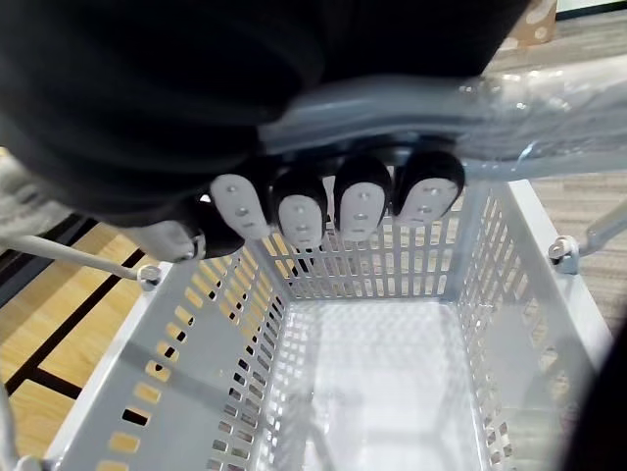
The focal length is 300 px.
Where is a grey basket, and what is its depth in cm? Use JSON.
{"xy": [260, 336], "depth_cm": 32.9}
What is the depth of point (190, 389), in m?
0.223
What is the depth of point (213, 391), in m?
0.247
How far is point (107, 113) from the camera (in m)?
0.051
